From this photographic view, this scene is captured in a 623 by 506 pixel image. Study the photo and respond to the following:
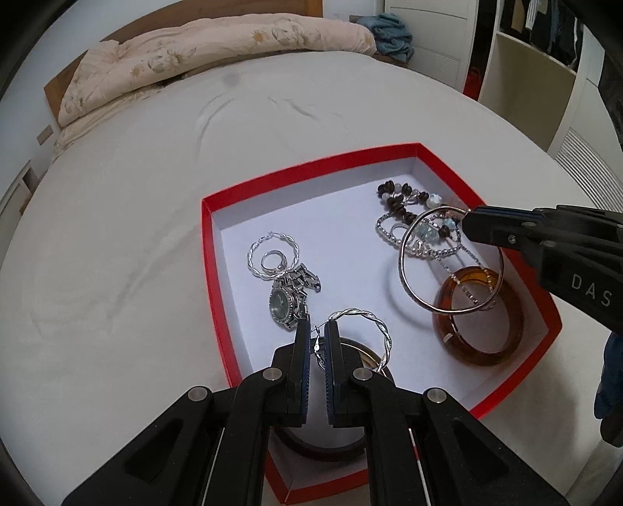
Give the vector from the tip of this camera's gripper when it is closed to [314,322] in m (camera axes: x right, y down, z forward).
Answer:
(-0.002, 0.000, 0.013)

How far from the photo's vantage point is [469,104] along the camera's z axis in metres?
0.402

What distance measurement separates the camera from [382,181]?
0.207 meters

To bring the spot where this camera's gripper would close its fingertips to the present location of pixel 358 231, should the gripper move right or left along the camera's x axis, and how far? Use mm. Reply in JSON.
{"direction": "right", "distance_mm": 31}

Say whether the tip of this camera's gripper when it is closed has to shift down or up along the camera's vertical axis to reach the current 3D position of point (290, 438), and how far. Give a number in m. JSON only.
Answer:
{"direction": "down", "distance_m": 0.060}

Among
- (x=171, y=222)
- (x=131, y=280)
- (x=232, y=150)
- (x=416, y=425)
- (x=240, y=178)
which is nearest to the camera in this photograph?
(x=416, y=425)

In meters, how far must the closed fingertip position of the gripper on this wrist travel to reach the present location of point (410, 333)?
0.058

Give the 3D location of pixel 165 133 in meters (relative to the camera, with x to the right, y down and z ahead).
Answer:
(-0.285, -0.248, 0.332)

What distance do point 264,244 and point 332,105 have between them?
30.0 centimetres

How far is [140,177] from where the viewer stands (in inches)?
9.93

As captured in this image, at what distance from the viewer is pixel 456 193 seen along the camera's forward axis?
169 millimetres

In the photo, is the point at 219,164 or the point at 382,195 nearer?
the point at 382,195

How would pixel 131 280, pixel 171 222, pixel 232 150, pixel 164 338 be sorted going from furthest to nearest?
1. pixel 232 150
2. pixel 171 222
3. pixel 131 280
4. pixel 164 338

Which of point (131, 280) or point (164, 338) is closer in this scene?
point (164, 338)

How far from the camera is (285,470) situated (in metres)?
0.096

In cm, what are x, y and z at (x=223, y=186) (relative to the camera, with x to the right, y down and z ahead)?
(-9.5, -8.0, 22.0)

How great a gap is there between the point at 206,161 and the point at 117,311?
0.199 meters

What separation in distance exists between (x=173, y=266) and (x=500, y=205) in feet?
1.062

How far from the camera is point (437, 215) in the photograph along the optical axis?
0.587 ft

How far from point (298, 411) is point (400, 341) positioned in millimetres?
93

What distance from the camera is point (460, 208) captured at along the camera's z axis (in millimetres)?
170

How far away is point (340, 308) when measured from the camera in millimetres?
148

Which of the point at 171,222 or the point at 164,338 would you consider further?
the point at 171,222

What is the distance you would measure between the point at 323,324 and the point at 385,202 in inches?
4.59

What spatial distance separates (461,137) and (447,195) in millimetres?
202

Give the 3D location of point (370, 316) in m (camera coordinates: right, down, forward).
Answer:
(0.032, 0.030, 0.140)

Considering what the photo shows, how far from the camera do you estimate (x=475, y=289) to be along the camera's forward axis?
0.483 ft
